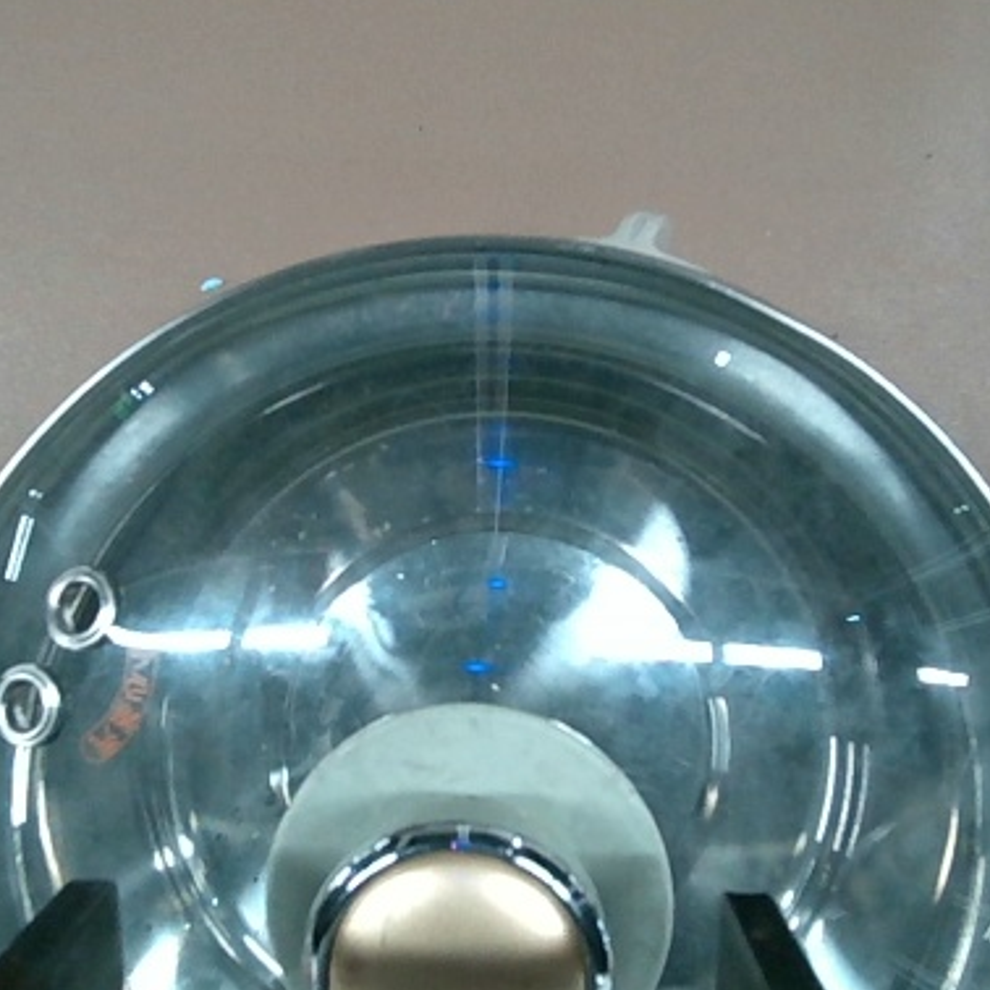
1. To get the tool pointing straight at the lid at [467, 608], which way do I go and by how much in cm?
Right 1 centimetre, up 5 centimetres.
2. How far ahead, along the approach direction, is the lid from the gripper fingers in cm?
5 centimetres.
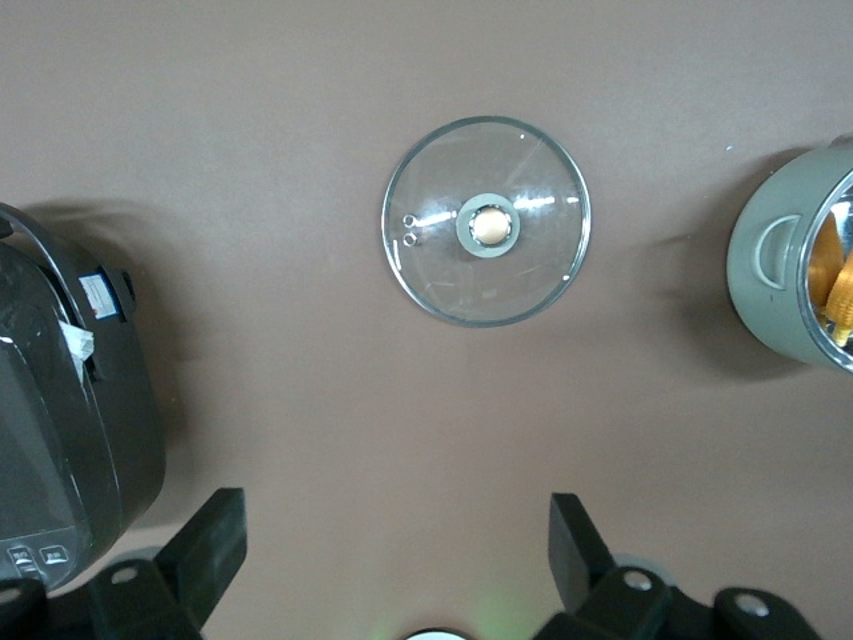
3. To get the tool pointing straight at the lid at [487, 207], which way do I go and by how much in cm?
Right 7 centimetres, up 16 centimetres.
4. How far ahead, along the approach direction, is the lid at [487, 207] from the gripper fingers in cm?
41 centimetres.
